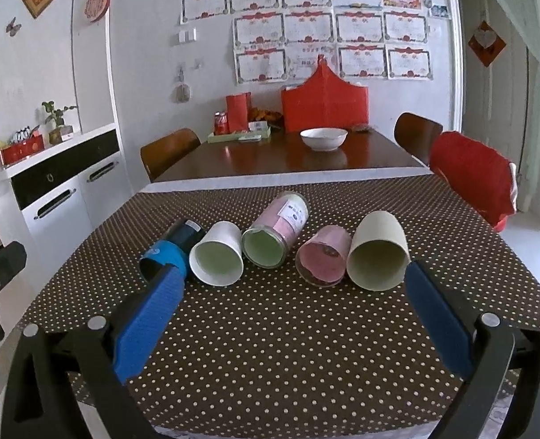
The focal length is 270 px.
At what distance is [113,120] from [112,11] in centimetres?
73.8

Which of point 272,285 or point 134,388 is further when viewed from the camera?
point 272,285

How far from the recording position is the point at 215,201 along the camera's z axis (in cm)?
63.5

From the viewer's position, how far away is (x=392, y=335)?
26.4 cm

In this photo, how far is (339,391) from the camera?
218mm

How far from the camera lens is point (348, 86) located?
1119 millimetres

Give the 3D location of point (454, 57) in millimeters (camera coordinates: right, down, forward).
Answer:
(1063, -918, 1106)

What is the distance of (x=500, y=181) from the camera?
0.470 meters

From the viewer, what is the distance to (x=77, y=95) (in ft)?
4.581

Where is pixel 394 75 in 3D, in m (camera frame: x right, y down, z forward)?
(0.674, -0.779, 1.233)

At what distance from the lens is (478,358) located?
0.053 meters

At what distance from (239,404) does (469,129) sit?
8.990ft

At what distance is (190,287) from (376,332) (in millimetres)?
257

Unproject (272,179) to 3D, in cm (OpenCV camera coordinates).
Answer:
(0.7, -10.7, 72.1)

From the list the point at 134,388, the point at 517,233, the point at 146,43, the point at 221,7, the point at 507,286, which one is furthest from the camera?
the point at 517,233

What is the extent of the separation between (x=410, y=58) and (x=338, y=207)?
123.2cm

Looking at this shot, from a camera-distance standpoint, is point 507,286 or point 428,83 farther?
point 428,83

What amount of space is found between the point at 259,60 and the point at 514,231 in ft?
6.887

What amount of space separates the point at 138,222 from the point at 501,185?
33.21 inches

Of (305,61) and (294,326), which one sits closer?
(294,326)

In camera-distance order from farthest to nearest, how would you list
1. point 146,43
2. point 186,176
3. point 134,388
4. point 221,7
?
point 146,43
point 221,7
point 186,176
point 134,388

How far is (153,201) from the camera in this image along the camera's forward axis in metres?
0.667

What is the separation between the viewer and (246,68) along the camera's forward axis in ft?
4.279
